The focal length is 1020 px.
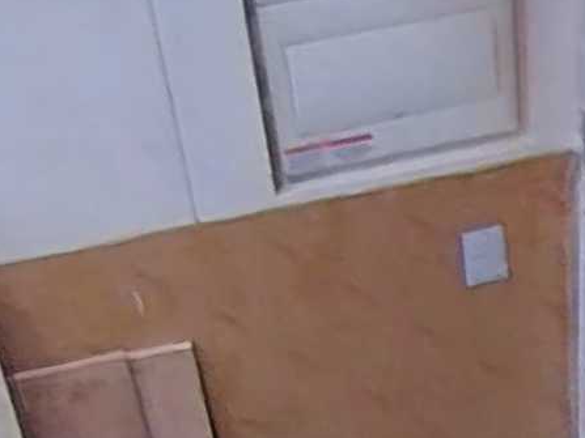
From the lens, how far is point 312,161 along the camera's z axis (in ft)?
4.853

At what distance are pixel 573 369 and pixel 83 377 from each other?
779 millimetres

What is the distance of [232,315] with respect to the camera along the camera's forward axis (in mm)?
1495

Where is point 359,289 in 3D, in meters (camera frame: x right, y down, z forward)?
(0.099, 0.105, 1.500)

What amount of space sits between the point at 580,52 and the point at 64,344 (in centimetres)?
83.9

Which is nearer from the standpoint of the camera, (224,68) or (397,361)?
(224,68)

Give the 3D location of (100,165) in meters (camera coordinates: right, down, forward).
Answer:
(-0.272, -0.076, 1.455)

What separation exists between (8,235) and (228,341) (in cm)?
35.5

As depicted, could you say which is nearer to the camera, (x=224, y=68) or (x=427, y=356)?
(x=224, y=68)

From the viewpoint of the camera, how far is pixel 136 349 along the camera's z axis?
1.505 metres

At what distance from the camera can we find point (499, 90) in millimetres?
1459

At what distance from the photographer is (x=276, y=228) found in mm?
1483

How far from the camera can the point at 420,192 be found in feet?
4.874

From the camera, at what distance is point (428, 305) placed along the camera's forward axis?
1.540m

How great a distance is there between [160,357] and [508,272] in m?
0.540

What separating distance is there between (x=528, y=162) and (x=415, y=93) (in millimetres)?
194

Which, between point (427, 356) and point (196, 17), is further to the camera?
point (427, 356)

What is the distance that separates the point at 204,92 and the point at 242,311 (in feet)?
1.059

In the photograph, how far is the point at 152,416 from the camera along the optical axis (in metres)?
1.526

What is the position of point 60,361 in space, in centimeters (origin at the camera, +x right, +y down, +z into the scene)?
(-33.7, 20.8, 149.6)

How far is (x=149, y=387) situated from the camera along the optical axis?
59.76 inches
